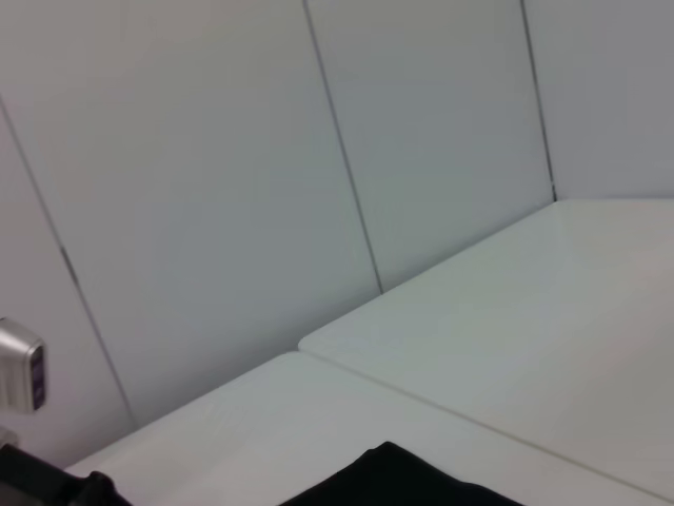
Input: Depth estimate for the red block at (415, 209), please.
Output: red block not found
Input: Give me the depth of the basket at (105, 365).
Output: not found
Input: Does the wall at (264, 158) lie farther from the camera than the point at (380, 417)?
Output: yes
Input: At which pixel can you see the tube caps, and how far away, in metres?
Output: no tube caps visible
